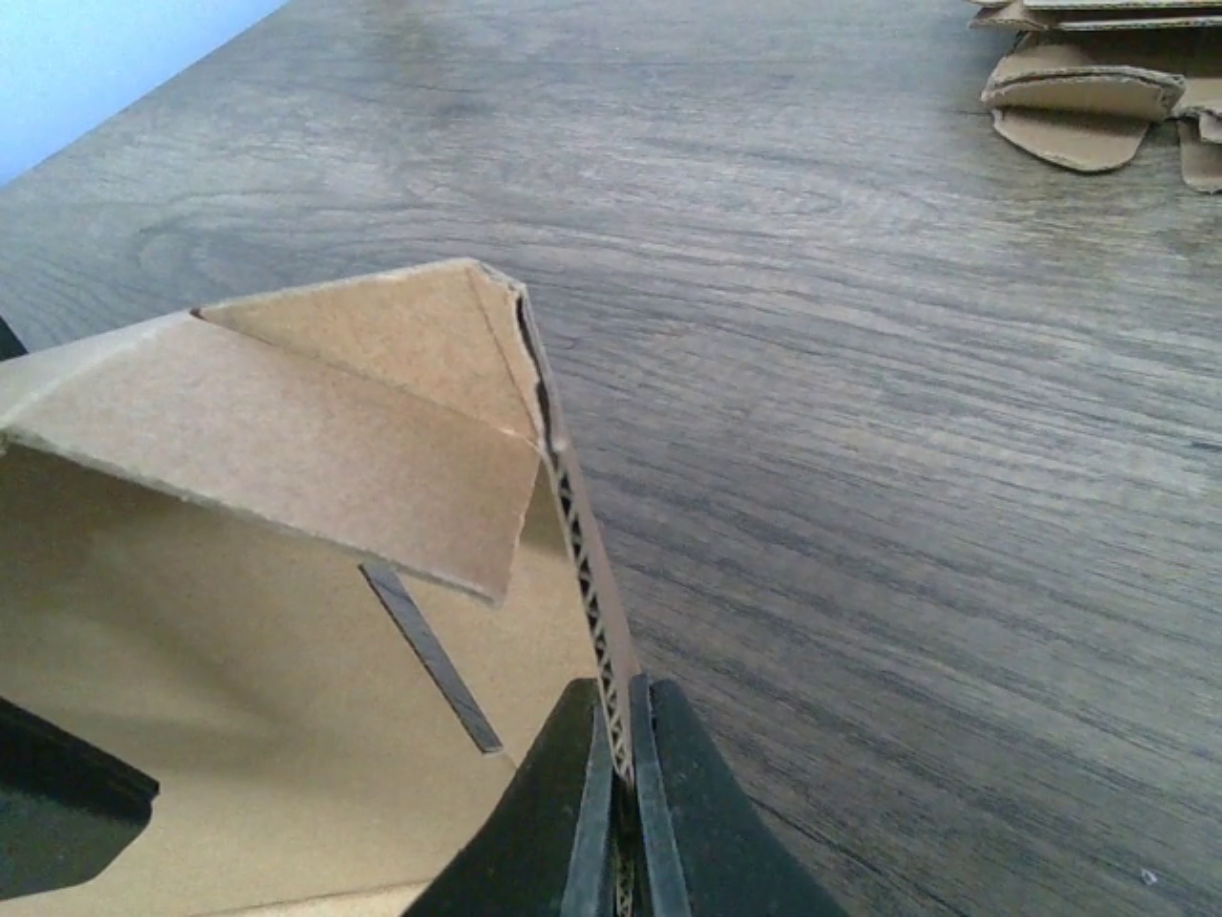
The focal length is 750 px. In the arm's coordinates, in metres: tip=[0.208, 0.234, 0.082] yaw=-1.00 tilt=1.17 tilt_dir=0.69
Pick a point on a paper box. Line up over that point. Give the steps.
Paper box: pixel (294, 511)
Spot straight below the gripper: (619, 727)
Offset right in the picture ≈ -0.019 m
Offset up in the picture ≈ 0.004 m
Picture right, in the arm's axes = (cos(yaw), sin(yaw)) = (cos(-1.00), sin(-1.00)) = (0.540, -0.841)
Picture up, in the arm's axes = (-sin(yaw), cos(yaw)) = (0.841, 0.540)
Move = offset right × picture right + offset up × picture up = -0.019 × (0.540, -0.841) + 0.004 × (0.841, 0.540) = (-0.007, 0.018) m
New position = tip + move = (0.208, 0.234) + (-0.007, 0.018) = (0.201, 0.252) m
Distance to move = √((-0.007)² + 0.018²) = 0.019 m
Already lined up (within 0.02 m)? 0.019 < 0.02, so yes
